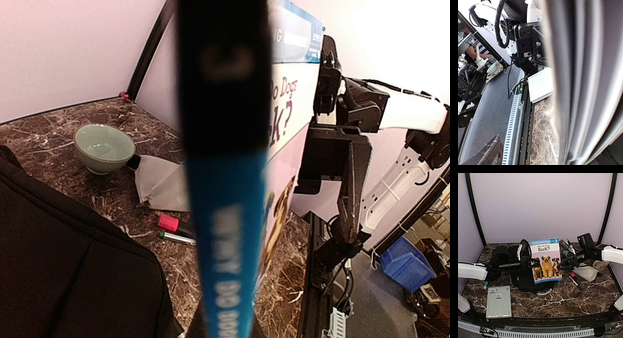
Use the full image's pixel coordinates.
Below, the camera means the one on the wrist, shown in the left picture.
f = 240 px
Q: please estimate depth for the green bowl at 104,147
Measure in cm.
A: Roughly 44.0 centimetres
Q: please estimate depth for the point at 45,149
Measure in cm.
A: Roughly 38.7 centimetres
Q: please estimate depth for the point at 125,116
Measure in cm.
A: Roughly 63.3 centimetres
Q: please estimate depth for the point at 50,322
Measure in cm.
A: Roughly 16.2 centimetres
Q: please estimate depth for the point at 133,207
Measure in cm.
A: Roughly 40.5 centimetres
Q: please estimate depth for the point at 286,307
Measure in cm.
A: Roughly 7.4 centimetres
